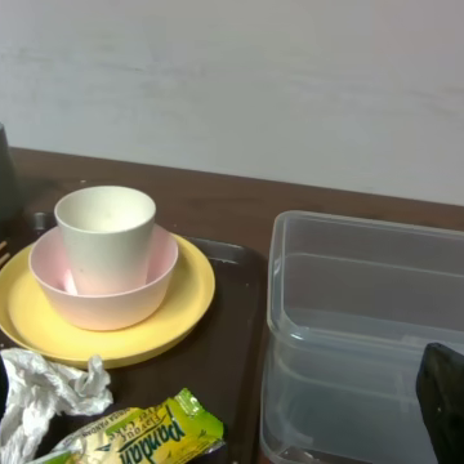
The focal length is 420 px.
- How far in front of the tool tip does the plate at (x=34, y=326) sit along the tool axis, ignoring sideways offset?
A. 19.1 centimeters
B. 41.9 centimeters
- A. 19.1 centimeters
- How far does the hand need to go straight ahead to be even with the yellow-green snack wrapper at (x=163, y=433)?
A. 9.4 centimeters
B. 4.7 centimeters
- A. 9.4 centimeters
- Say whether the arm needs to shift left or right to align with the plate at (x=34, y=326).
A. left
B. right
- A. left
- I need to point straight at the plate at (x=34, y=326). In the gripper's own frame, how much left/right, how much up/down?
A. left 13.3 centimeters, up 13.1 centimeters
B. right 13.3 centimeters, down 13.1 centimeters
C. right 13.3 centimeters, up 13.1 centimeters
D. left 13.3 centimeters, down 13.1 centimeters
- D. left 13.3 centimeters, down 13.1 centimeters
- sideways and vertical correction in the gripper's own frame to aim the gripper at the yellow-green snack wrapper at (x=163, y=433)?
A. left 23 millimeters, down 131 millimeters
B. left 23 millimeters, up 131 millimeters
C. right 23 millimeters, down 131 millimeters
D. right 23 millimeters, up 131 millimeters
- A. left 23 millimeters, down 131 millimeters
